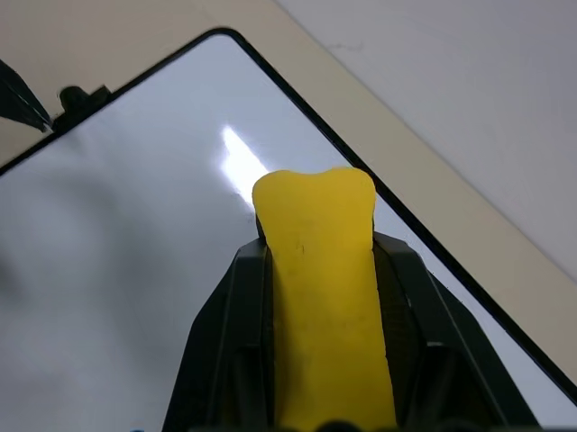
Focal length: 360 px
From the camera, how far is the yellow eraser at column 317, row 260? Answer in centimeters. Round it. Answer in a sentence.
From where the picture was taken, the yellow eraser at column 317, row 260 is about 9 cm away.

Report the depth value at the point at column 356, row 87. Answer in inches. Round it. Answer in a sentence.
The point at column 356, row 87 is at a depth of 8 in.

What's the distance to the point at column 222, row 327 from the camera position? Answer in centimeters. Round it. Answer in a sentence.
The point at column 222, row 327 appears at a camera distance of 7 cm.

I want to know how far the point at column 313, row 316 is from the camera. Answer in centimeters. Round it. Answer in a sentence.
The distance between the lens and the point at column 313, row 316 is 8 cm.

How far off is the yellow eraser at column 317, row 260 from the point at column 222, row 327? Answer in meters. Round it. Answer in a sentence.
The segment joining the point at column 222, row 327 and the yellow eraser at column 317, row 260 has a length of 0.03 m.

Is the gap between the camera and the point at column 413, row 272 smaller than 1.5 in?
no

